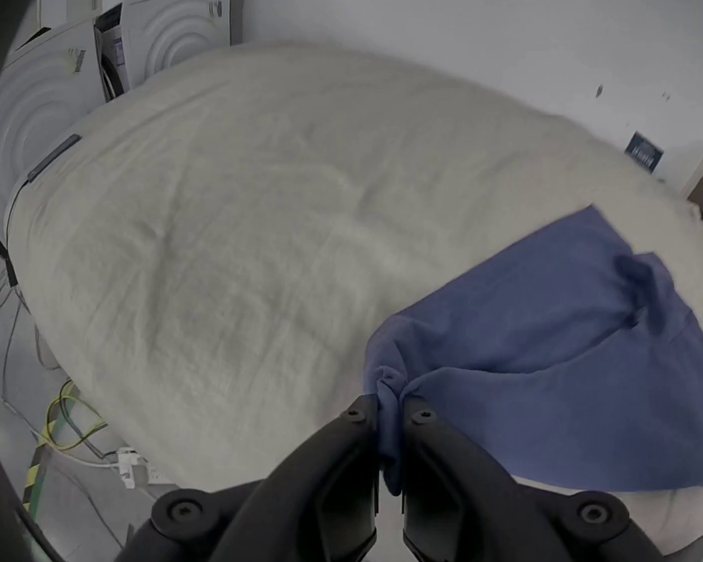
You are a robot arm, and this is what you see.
**How far does the spot at x=614, y=307 lie from the point of view of this shot? Answer in a sentence.**
The depth is 216 millimetres.

**distance from the spot at x=254, y=433 to the spot at x=239, y=257? Tell me briefly.**
Around 141 millimetres.

**need distance the spot at x=585, y=235 to the spot at x=567, y=373
Tell me briefly.**
About 219 millimetres, straight-line.

